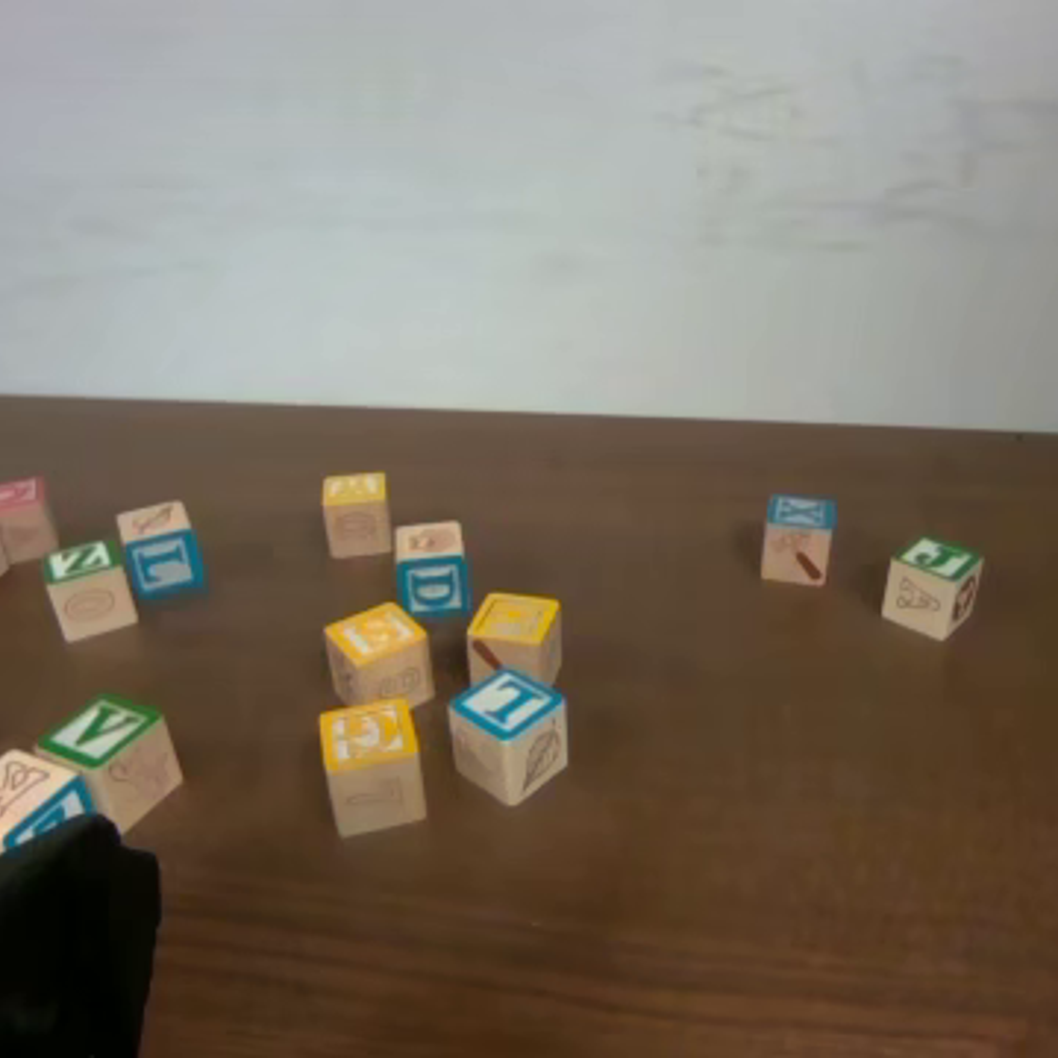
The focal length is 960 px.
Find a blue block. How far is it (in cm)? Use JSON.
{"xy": [163, 556], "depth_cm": 44.3}
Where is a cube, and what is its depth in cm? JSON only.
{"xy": [371, 739], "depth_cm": 31.6}
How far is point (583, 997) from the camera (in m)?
0.268
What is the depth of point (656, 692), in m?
0.385
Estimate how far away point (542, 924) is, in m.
0.290
